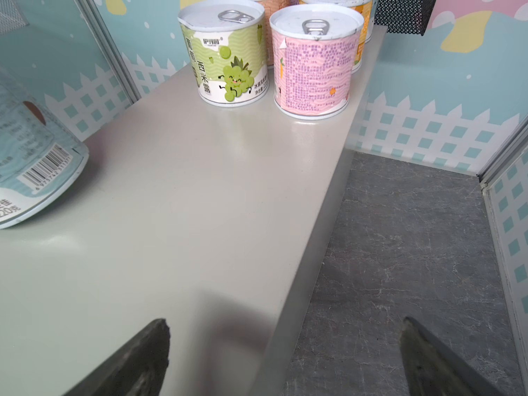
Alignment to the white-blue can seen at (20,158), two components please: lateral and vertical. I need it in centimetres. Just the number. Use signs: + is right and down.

-14.6, -4.8

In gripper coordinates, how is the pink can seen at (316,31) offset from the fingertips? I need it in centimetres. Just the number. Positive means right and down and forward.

2.7, -11.5, 15.2

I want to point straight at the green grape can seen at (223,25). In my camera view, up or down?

up

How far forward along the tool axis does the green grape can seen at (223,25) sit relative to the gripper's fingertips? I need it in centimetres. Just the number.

17.3

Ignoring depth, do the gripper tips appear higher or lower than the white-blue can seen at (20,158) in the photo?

lower

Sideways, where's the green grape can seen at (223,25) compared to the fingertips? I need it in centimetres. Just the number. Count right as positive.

-4.7

